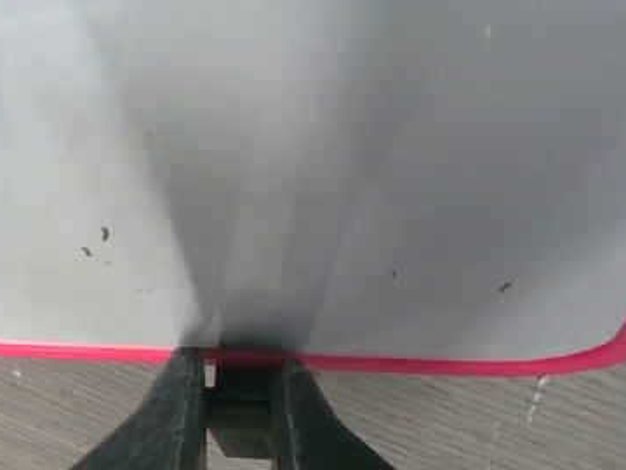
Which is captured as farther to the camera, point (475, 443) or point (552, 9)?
point (475, 443)

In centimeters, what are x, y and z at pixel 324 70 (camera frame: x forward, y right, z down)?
(9.7, 0.1, -2.1)

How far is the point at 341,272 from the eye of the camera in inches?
5.04

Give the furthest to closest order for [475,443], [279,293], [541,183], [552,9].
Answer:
1. [475,443]
2. [279,293]
3. [541,183]
4. [552,9]

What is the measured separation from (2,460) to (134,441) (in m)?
0.128

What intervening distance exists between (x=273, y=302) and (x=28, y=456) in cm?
10.7

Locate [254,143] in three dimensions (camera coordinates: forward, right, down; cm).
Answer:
(10.7, -0.8, -1.3)

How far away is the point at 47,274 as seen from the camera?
13.4 centimetres

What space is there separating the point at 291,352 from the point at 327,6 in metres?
0.077

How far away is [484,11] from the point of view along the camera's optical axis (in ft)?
0.297

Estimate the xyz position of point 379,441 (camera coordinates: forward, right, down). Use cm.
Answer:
(17.9, 1.6, 4.9)

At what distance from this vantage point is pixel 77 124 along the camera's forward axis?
0.107 metres

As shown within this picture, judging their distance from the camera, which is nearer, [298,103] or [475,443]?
[298,103]

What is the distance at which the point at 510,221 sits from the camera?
11.6 cm

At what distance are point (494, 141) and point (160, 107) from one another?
0.149 feet

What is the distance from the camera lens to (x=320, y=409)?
0.111 m

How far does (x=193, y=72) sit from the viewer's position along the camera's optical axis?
0.099 m

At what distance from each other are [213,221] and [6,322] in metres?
0.056

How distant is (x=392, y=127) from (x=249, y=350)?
6.4cm

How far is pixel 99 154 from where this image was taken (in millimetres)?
111

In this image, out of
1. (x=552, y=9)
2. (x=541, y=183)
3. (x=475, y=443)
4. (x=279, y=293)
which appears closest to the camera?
(x=552, y=9)

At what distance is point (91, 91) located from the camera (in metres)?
0.102
